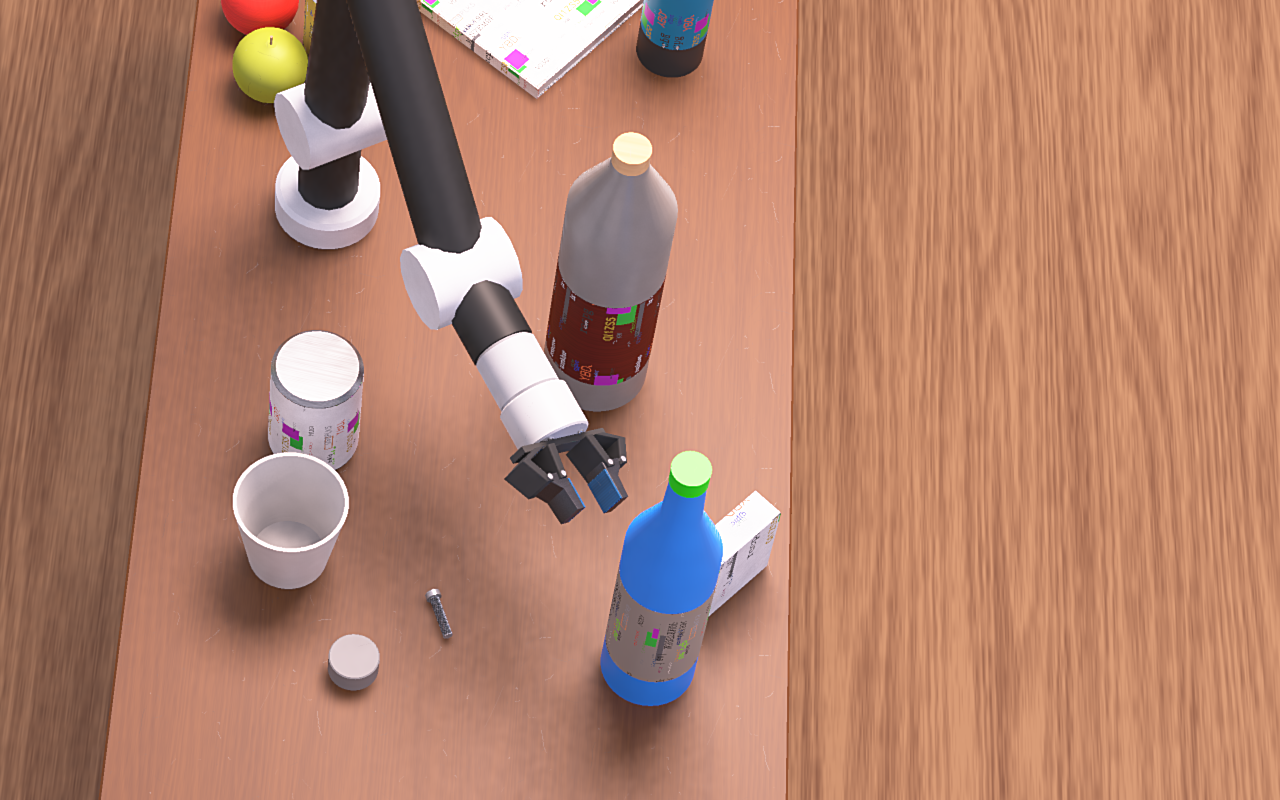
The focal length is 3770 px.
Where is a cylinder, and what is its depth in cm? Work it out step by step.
Pixel: (353, 662)
Endpoints: (354, 634), (354, 689)
Size in pixels = 689 - 634 = 55 px
Real size ≈ 4.4 cm
Distance = focal length · real size / size in pixels = 3770 · 4.4 / 55 = 301.6 cm
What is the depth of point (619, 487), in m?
2.901
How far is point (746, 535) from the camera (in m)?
2.988
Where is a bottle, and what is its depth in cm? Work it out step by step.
Pixel: (664, 590)
Endpoints: (619, 566), (714, 589)
Size in pixels = √((714 - 619)² + (589 - 566)²) = 98 px
Real size ≈ 7.4 cm
Distance = focal length · real size / size in pixels = 3770 · 7.4 / 98 = 284.7 cm
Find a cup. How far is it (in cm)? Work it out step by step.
Pixel: (289, 517)
Endpoints: (259, 577), (310, 456)
Size in pixels = √((310 - 259)² + (577 - 456)²) = 131 px
Real size ≈ 10.4 cm
Distance = focal length · real size / size in pixels = 3770 · 10.4 / 131 = 299.3 cm
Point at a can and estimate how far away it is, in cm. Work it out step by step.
Pixel: (316, 397)
Endpoints: (310, 455), (320, 330)
Size in pixels = √((320 - 310)² + (455 - 330)²) = 125 px
Real size ≈ 10.2 cm
Distance = focal length · real size / size in pixels = 3770 · 10.2 / 125 = 307.6 cm
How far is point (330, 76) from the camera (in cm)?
300.7
